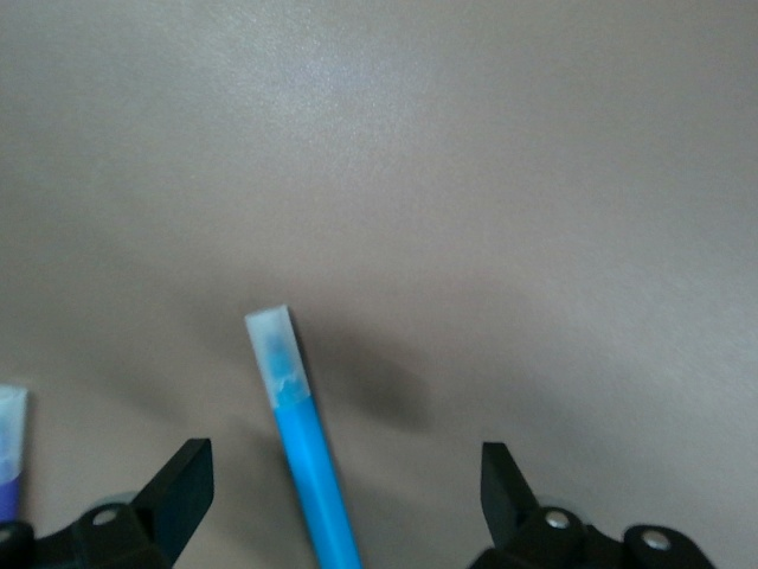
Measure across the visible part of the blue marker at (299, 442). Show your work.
Actual size ~ 1.6 cm
Opposite edges: (283, 448), (324, 435)
Size in pixels = sqrt((324 - 283)**2 + (448 - 435)**2) = 43 px
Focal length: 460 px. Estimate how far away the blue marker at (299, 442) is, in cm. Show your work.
Distance from the camera = focal length * actual size / size in pixels = 460 * 1.6 / 43 = 17.1 cm
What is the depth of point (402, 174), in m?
0.165
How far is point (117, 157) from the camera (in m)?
0.165
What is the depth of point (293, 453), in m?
0.171
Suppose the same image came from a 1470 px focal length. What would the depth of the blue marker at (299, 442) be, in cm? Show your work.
Distance from the camera = focal length * actual size / size in pixels = 1470 * 1.6 / 43 = 54.7 cm
